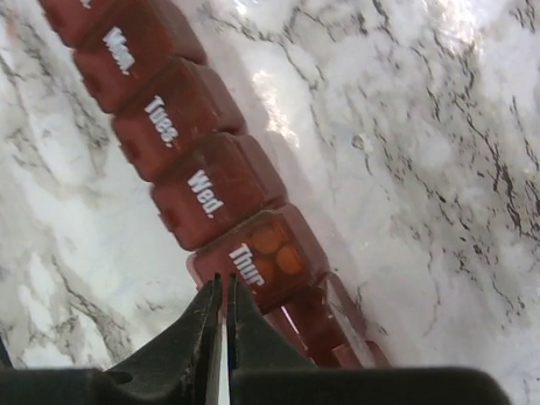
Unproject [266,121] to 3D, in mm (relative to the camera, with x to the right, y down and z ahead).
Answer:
(-1, -29, 166)

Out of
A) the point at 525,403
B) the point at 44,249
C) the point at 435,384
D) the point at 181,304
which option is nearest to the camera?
the point at 435,384

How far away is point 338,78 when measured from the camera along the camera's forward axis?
15.6cm

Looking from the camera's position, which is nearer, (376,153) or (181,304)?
(376,153)

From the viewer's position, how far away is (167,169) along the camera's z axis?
15.6 cm

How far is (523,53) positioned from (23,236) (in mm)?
219

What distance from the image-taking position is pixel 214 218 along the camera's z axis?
0.499ft

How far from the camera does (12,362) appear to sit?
23.7 centimetres

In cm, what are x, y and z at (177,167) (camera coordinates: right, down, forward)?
(-3.1, -1.2, 15.4)

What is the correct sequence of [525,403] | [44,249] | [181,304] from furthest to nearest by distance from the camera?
[44,249]
[181,304]
[525,403]

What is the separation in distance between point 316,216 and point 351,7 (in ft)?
0.227

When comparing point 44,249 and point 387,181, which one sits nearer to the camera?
point 387,181

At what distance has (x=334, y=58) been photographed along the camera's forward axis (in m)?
0.155

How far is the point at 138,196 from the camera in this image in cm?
19.1

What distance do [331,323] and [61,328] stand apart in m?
0.148

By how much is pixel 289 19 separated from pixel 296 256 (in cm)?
8.0

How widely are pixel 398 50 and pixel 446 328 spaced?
0.303 ft

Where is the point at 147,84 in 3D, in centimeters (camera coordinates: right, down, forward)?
(-4.1, -3.9, 15.4)

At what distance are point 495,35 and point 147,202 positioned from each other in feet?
0.446

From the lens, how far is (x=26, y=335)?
23.0 cm

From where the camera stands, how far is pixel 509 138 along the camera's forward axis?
0.141 m

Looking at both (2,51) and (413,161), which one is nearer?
(413,161)

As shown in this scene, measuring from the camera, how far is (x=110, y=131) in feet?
0.627
